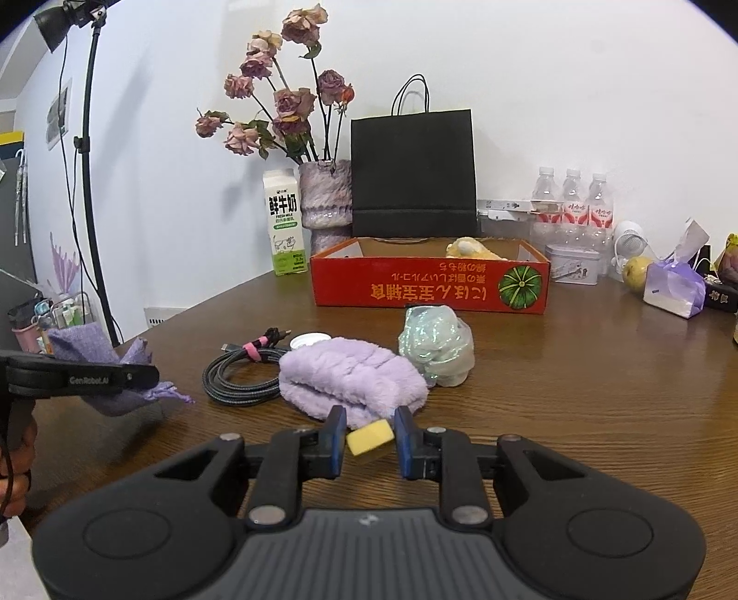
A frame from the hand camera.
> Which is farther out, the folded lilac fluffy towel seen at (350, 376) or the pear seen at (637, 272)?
The pear is the farther one.
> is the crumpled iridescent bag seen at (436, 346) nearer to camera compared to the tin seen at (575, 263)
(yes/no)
yes
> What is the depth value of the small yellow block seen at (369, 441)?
11.2 centimeters or so.
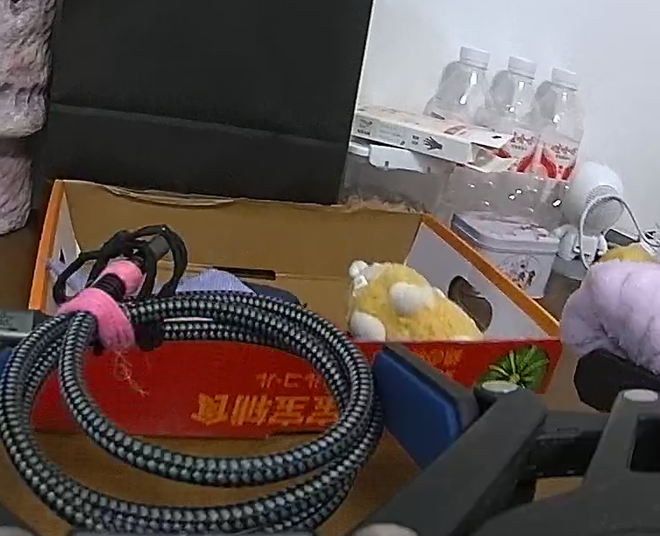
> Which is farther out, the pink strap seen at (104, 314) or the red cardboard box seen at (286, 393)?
The red cardboard box is the farther one.
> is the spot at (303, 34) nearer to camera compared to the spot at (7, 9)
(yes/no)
no
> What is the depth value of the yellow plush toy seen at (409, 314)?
39.7 centimeters or so.
